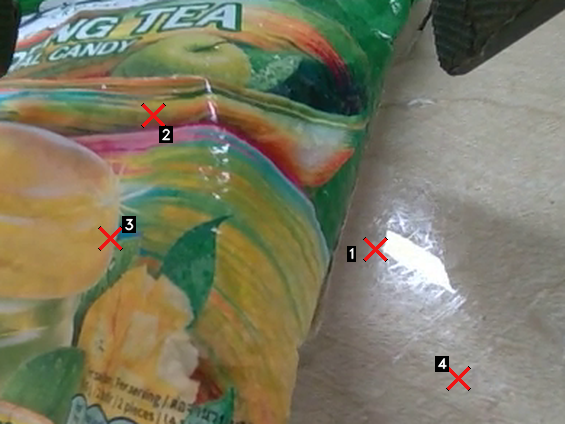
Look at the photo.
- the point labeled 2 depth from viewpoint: 3.8 in
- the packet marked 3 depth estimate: 3.5 in
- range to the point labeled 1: 4.6 in
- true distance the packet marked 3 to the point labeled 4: 2.5 in
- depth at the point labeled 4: 3.9 in
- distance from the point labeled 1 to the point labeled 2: 2.0 in
